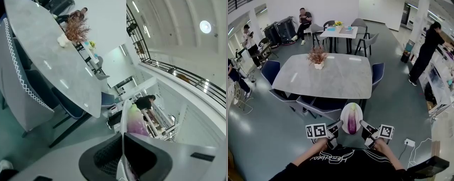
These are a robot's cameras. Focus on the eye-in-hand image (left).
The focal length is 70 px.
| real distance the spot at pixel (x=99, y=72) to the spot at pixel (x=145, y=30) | 17.1 feet. |
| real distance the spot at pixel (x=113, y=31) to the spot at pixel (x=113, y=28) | 0.4 feet. |
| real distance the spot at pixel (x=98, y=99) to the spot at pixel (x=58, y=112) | 2.6 feet. |
